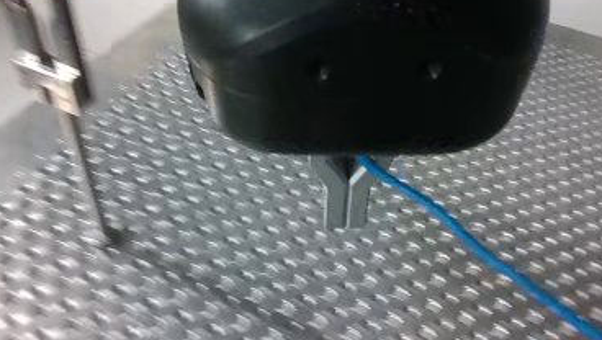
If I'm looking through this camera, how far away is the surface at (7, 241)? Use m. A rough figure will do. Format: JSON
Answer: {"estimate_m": 0.31}
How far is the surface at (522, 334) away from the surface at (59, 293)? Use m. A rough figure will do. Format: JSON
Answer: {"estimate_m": 0.27}
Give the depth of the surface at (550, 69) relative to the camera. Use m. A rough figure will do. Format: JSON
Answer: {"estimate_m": 0.54}
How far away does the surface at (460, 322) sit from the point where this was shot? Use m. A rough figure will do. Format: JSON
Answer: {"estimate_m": 0.30}
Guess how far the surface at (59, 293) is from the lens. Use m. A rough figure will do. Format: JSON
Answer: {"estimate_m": 0.28}
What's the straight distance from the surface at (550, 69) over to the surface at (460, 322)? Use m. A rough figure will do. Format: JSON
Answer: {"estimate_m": 0.36}
